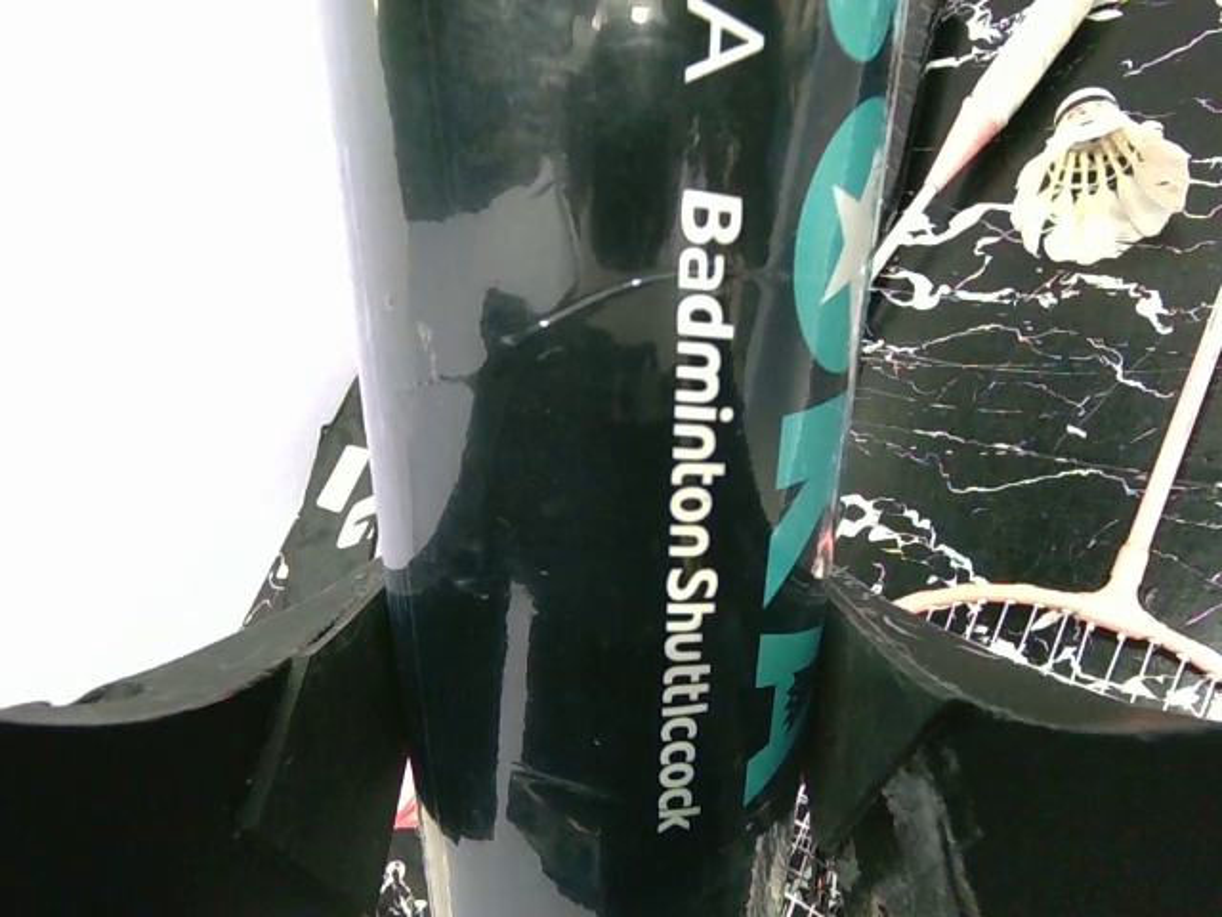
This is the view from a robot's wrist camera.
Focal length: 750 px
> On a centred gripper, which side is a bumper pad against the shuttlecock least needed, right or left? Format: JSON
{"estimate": "left"}
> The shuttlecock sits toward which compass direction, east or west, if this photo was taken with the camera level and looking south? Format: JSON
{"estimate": "west"}
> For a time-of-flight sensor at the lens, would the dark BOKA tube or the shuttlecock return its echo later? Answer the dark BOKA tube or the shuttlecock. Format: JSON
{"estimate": "the shuttlecock"}
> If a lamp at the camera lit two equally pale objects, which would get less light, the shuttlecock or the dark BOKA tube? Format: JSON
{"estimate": "the shuttlecock"}
